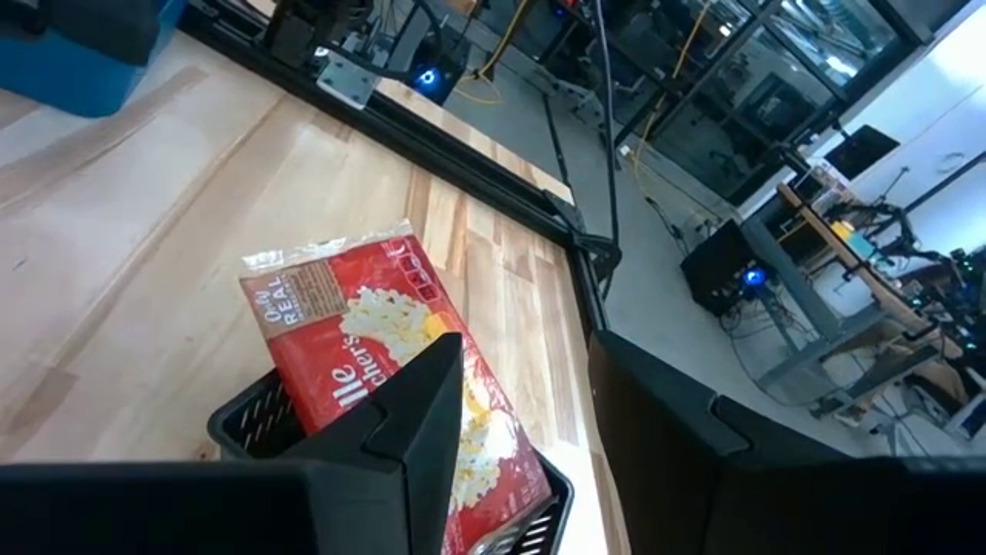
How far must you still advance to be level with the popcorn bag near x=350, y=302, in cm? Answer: Roughly 12.3 cm.
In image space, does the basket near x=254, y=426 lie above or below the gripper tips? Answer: The basket near x=254, y=426 appears below the gripper tips in the shot.
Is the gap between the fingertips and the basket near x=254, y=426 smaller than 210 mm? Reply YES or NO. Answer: YES
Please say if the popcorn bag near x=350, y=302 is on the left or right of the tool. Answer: The answer is left.
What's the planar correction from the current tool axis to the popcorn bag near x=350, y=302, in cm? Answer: It's 7.8 cm left and 4.0 cm down in the gripper's frame.
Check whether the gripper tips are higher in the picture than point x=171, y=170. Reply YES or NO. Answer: NO.
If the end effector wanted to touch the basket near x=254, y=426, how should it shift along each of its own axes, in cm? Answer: Measured from the fingertips in the tool frame, the basket near x=254, y=426 lies 11.2 cm left, 7.9 cm down and 8.1 cm forward.
